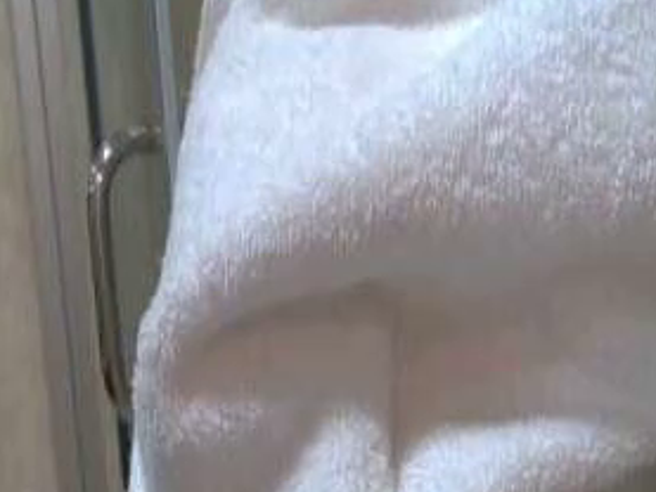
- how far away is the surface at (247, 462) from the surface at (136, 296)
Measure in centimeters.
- ~33.9 cm
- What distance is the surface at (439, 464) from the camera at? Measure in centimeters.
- 19.0 cm, roughly.
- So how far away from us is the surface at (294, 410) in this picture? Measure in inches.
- I'd say 7.7 in.
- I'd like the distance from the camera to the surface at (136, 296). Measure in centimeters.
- Somewhere near 51.8 cm.
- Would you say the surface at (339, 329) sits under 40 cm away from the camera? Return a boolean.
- True
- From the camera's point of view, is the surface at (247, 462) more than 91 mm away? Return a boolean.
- True
